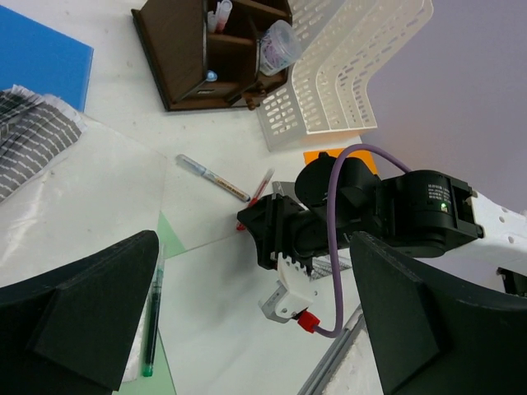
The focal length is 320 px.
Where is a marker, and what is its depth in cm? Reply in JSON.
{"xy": [184, 160], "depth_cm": 44.0}
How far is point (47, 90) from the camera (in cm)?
31.9
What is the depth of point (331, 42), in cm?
55.8
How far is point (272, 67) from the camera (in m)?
0.467
